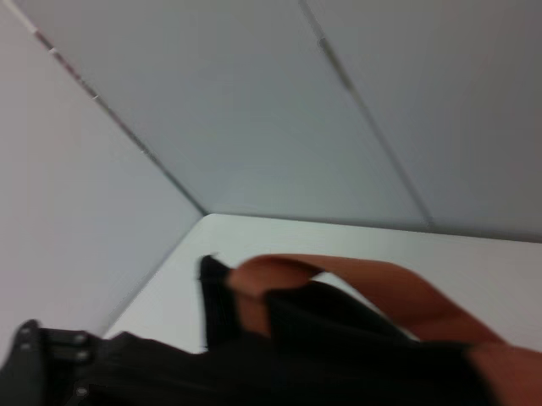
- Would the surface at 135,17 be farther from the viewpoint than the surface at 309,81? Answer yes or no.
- yes
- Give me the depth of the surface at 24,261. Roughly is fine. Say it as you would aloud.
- six hundred fifty-six millimetres
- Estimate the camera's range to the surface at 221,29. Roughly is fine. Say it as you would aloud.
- four hundred five millimetres
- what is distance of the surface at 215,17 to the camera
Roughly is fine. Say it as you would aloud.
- three hundred ninety-seven millimetres
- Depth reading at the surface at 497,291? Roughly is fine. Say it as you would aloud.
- three hundred eighty-four millimetres
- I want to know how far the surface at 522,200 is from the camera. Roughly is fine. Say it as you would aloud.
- three hundred sixty-one millimetres
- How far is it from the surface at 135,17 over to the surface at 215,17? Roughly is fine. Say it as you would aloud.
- one hundred fifteen millimetres
